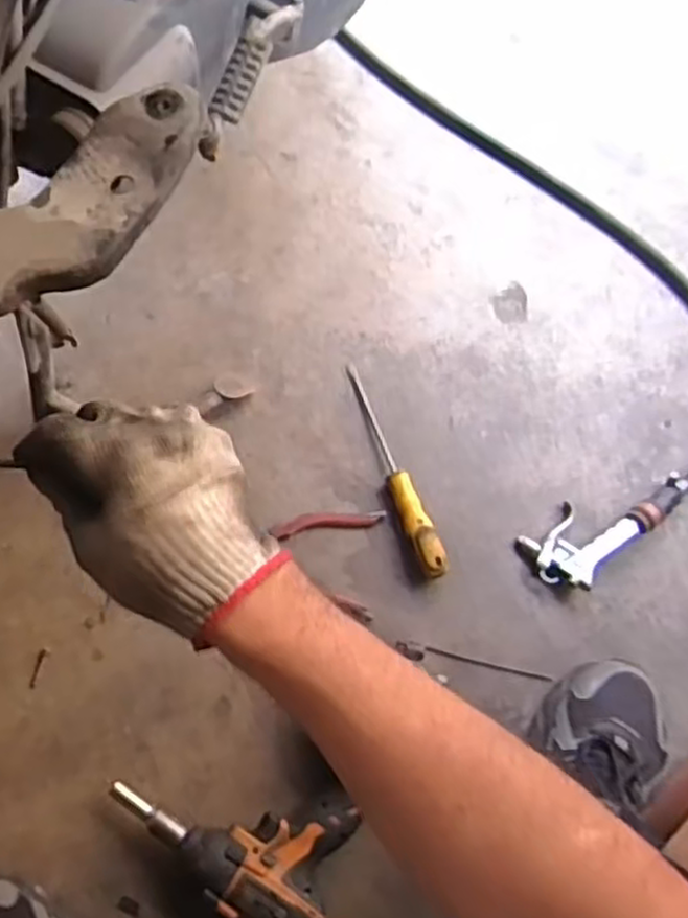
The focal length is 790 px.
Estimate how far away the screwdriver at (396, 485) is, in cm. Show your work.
Opposite edges: (345, 370), (446, 574)
Actual size across the view ≈ 23.6 cm
Size in the image = √((446 - 345)² + (574 - 370)²) = 228 px
Depth = focal length · actual size / size in the image = 790 · 23.6 / 228 = 81.8 cm
